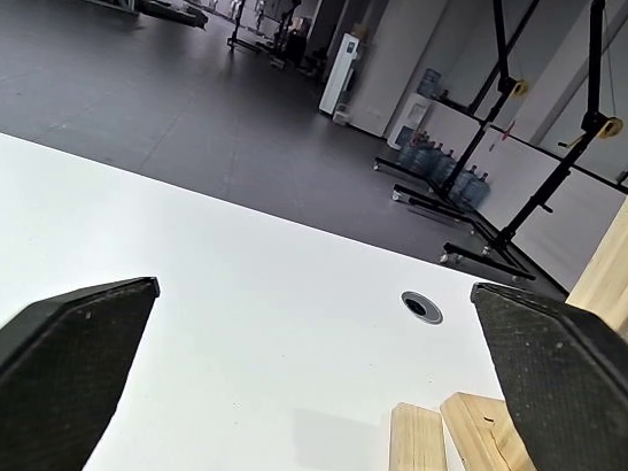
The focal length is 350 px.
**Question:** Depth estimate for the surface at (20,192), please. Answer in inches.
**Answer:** Around 13.4 inches.

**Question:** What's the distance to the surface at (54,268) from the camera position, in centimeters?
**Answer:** Around 28.0 centimeters.

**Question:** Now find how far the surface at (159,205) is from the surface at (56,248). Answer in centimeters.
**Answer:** Around 12.8 centimeters.

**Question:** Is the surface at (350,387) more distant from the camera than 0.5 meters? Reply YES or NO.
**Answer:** NO.

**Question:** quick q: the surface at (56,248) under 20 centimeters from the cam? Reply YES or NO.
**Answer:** NO.

